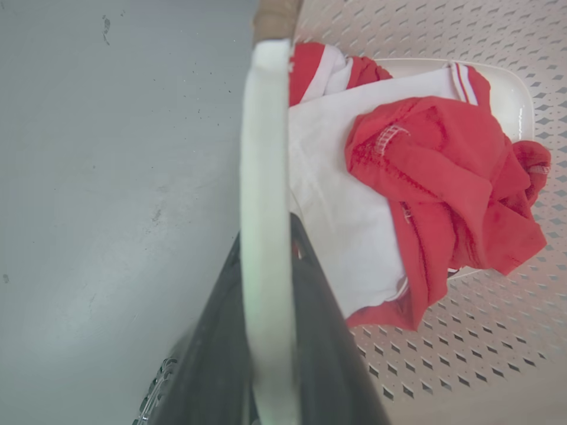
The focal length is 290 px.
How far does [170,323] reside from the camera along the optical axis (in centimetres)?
46.0

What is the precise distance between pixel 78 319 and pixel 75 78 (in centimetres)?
36.9

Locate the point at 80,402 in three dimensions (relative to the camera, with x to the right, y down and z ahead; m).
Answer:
(-0.324, 0.305, 0.450)

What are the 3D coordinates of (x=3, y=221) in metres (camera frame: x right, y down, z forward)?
(-0.417, 0.013, 0.411)

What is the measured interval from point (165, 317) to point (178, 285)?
5.4cm

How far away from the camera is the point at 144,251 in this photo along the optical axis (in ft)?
1.452

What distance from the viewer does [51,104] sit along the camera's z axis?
1.377ft

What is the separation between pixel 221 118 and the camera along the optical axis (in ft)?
1.492

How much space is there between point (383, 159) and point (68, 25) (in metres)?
0.525

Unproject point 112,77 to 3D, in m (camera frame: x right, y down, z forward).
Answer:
(-0.263, -0.209, 0.430)

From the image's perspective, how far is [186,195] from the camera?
44.6 cm

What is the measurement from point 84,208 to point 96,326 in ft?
0.607

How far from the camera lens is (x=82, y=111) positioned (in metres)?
0.426

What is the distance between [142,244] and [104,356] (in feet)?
0.622

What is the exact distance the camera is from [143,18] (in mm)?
428

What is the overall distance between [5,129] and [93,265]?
24.7 centimetres

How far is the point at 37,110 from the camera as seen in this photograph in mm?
418

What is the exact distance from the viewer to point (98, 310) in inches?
17.35
